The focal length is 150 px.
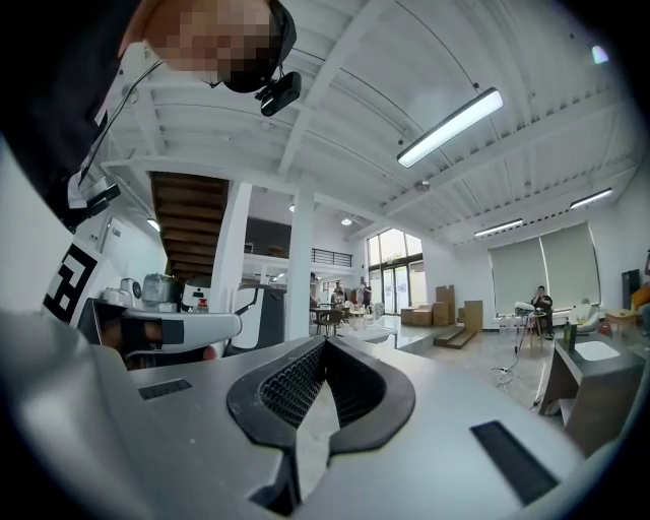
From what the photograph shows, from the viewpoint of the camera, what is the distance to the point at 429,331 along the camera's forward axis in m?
3.339

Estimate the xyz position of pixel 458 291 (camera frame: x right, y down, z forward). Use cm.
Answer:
(414.5, 91.7, 389.4)

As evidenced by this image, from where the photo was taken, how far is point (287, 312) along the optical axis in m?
1.642

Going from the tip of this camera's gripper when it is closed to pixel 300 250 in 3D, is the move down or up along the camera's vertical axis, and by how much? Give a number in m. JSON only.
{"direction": "up", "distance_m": 0.195}

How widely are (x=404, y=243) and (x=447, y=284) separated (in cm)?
214.9

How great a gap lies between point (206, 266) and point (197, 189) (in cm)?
158.0

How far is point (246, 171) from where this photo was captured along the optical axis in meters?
1.534

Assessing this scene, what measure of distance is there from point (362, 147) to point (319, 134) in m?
0.511

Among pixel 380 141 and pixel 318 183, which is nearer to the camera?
pixel 380 141

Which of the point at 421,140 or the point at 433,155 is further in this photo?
the point at 433,155

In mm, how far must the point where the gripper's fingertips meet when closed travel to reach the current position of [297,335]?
1618

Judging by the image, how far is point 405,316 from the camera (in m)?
4.672

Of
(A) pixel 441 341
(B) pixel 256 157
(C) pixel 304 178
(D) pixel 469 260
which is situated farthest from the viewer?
(D) pixel 469 260

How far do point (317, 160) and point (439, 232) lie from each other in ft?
10.923

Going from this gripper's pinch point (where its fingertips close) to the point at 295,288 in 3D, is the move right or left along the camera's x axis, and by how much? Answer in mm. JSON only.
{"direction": "left", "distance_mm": 334}

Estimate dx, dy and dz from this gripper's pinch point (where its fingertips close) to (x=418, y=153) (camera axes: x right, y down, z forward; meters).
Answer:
(0.890, -1.098, 1.044)

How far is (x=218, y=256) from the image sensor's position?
1.493 metres

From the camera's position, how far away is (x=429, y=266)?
4812 mm

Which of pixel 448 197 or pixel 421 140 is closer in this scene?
pixel 421 140

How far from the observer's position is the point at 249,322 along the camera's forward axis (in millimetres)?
1713

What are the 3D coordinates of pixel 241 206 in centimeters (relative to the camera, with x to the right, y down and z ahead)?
(-137.3, -90.3, 219.2)

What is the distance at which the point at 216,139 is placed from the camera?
1.253m

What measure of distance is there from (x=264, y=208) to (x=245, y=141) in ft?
18.211

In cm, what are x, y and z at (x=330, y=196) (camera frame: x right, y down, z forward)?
(5.6, -95.6, 209.9)

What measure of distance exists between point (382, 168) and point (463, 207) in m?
2.030

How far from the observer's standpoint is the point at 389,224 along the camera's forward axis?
284.1 centimetres

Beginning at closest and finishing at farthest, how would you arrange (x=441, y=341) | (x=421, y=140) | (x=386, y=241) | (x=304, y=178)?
(x=421, y=140), (x=304, y=178), (x=441, y=341), (x=386, y=241)
